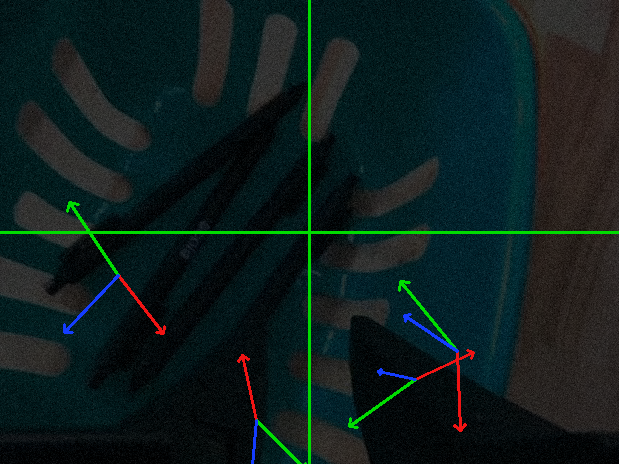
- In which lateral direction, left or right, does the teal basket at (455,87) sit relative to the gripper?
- right
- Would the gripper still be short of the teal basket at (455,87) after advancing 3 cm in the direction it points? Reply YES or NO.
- YES
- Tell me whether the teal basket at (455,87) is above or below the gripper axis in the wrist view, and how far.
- up 5.7 cm
